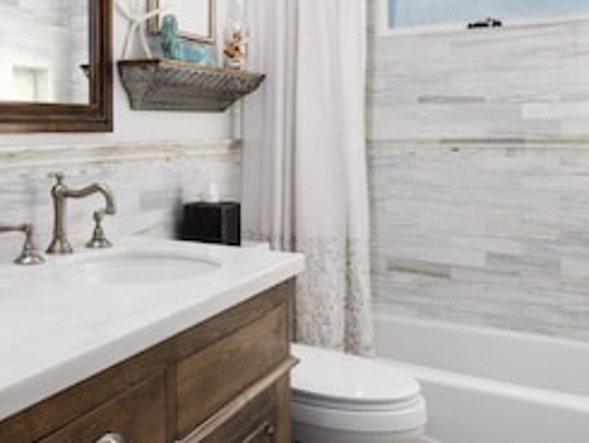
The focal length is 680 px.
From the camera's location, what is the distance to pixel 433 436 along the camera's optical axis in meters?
2.63

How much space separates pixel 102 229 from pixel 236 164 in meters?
1.01

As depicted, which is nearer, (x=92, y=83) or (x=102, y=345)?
(x=102, y=345)

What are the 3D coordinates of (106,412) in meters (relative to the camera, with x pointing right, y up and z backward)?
(-0.30, -0.30, -1.06)

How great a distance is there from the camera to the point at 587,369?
9.94 ft

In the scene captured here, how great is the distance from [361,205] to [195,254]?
1.07 metres

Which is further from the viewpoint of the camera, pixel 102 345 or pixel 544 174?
pixel 544 174

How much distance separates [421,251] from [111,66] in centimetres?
182

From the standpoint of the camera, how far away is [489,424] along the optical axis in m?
2.55

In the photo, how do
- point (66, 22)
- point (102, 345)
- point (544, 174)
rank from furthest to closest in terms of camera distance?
point (544, 174)
point (66, 22)
point (102, 345)

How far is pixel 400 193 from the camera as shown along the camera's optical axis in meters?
3.26

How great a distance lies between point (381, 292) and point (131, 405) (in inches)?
91.1

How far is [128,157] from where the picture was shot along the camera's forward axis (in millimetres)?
2013

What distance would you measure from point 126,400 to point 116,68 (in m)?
1.13

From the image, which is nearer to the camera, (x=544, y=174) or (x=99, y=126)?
(x=99, y=126)

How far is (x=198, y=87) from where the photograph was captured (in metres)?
2.21

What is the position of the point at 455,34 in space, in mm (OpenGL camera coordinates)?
(655, 812, -3114)

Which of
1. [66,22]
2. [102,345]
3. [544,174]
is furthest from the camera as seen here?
[544,174]

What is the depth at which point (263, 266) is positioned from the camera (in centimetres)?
164

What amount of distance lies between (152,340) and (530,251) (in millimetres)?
2289

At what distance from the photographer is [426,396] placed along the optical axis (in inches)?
102

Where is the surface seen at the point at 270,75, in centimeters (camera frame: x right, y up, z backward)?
(-11, 59, -275)

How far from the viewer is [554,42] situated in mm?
3003
